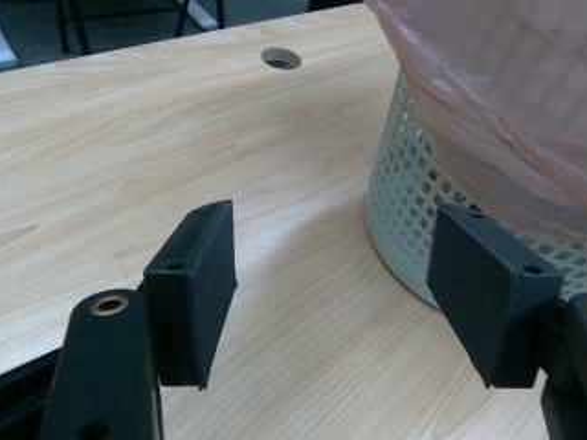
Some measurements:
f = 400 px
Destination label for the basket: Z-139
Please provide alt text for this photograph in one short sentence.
A robotic gripper is positioned over a table beside a pale perforated basket with a pinkish plastic liner.
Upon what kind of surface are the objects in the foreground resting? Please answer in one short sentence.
They are resting on a light surface with a wood-grain pattern.
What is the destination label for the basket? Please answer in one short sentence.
The destination label for the basket is Z-139.
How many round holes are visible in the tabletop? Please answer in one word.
One
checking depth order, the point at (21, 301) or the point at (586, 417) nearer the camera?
The point at (586, 417).
